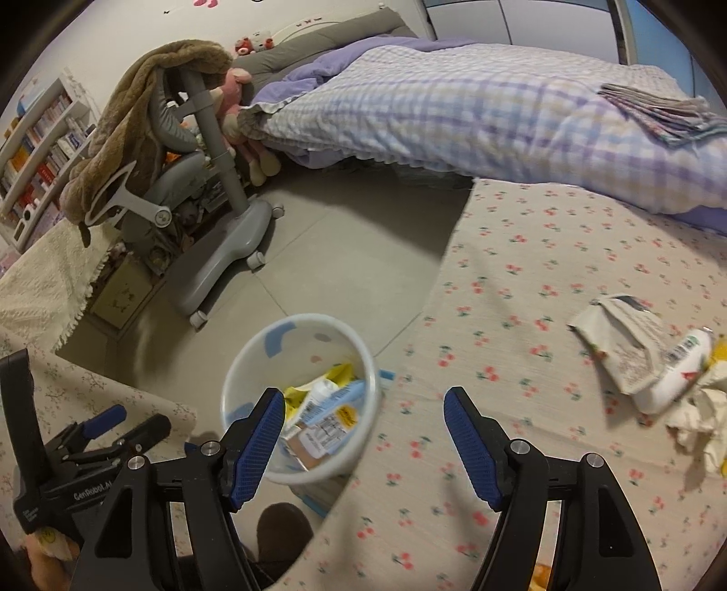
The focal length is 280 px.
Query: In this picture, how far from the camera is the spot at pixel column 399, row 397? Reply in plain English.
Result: From where the picture was taken, the spot at pixel column 399, row 397 is about 22.6 cm away.
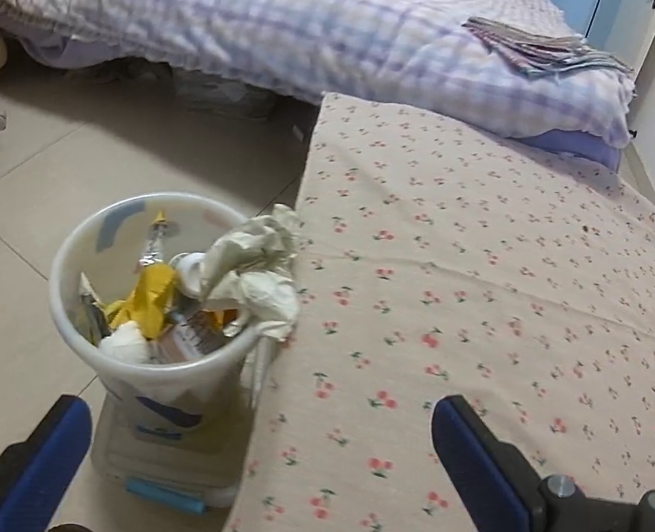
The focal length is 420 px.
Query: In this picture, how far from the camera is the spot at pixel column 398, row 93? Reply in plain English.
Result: From where the picture was taken, the spot at pixel column 398, row 93 is about 59.1 cm away.
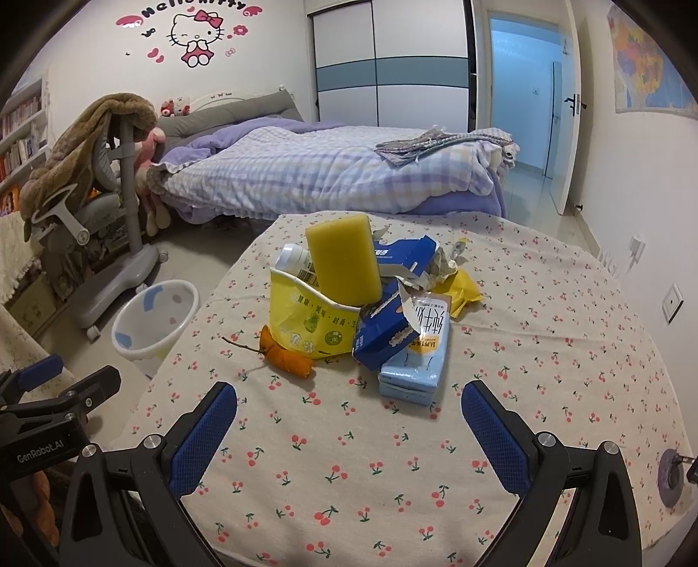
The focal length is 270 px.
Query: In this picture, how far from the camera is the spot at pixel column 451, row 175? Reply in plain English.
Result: From where the picture was taken, the spot at pixel column 451, row 175 is about 43.1 cm away.
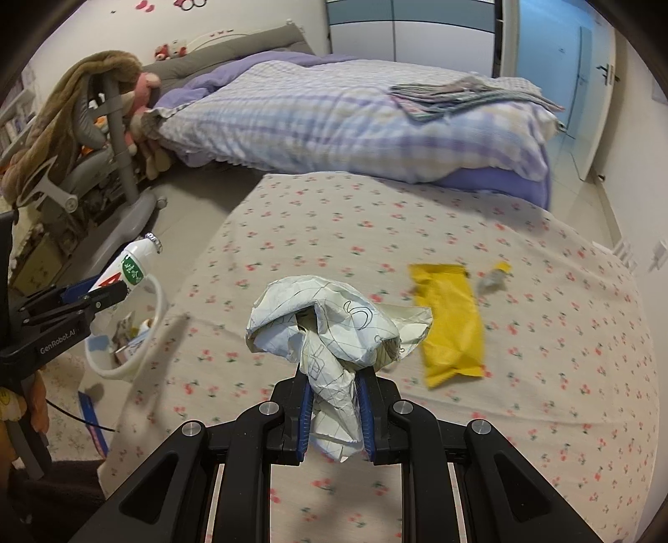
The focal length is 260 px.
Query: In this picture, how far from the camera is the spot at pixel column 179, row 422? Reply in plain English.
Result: From where the picture was taken, the spot at pixel column 179, row 422 is about 19.4 cm away.
